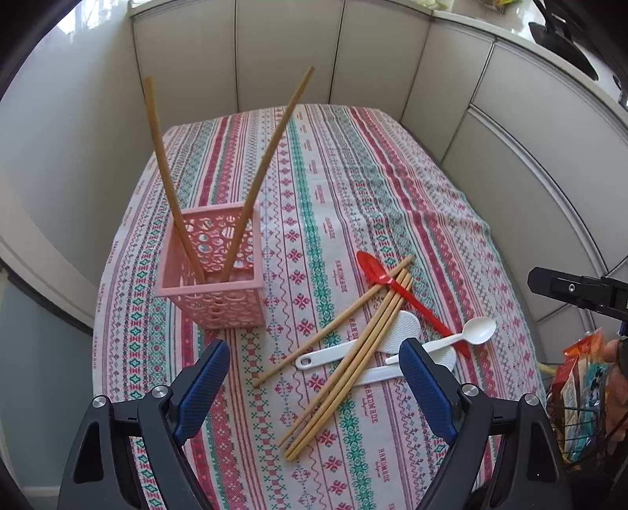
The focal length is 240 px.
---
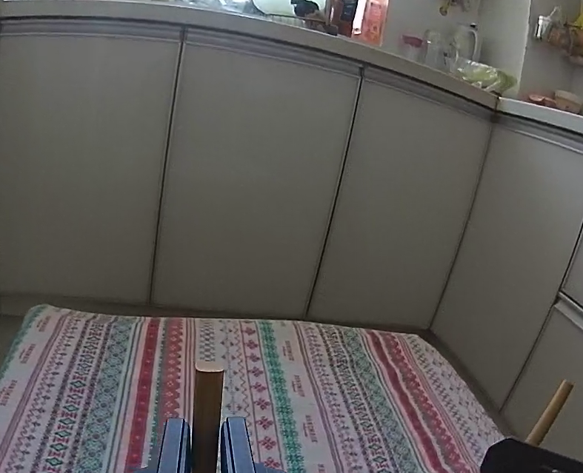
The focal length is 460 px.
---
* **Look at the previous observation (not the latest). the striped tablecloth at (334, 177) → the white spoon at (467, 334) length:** 11.9 inches
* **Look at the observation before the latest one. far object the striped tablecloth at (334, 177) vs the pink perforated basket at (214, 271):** the striped tablecloth
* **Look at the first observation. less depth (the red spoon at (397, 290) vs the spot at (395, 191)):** the red spoon at (397, 290)
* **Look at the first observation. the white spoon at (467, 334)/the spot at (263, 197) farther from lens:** the spot at (263, 197)
